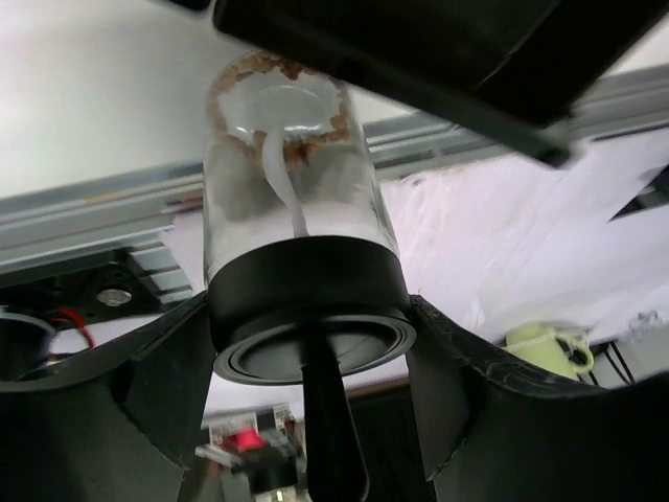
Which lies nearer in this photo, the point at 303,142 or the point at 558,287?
the point at 303,142

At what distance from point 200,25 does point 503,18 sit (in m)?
0.13

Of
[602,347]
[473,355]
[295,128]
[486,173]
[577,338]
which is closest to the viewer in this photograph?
[473,355]

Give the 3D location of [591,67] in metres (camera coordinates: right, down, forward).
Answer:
(0.113, -0.080, 0.174)

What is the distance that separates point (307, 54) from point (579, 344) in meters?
0.78

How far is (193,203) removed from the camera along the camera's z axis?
24.6 centimetres

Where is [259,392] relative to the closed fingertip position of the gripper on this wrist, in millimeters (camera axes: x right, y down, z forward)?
(-91, 182, 442)

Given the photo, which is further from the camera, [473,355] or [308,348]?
[308,348]

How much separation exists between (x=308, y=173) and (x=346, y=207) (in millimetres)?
16

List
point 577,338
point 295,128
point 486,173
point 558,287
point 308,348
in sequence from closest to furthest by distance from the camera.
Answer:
point 308,348
point 295,128
point 486,173
point 558,287
point 577,338

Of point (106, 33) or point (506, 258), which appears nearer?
point (106, 33)

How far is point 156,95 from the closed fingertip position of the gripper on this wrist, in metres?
0.12

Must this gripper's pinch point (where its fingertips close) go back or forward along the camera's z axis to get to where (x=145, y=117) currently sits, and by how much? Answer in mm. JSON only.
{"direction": "forward", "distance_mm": 40}

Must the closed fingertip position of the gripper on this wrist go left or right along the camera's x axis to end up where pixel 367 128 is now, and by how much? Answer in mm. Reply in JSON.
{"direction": "right", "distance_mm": 28}

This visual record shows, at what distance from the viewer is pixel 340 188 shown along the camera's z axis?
127mm

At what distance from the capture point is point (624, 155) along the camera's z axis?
0.30 metres

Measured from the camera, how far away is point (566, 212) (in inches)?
13.80

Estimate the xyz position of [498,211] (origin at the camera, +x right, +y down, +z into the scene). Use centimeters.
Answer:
(13.5, -3.4, 32.1)

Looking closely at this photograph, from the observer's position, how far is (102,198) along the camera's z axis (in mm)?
225

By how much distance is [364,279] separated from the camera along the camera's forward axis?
4.43 inches

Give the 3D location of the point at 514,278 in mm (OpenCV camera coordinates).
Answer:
(210, 27, 456)

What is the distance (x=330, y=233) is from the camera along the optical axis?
0.12m

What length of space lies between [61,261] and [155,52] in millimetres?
162

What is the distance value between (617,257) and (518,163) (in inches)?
11.92

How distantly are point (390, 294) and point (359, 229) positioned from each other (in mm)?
21

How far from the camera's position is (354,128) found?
0.15m

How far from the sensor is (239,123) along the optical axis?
14.7 centimetres
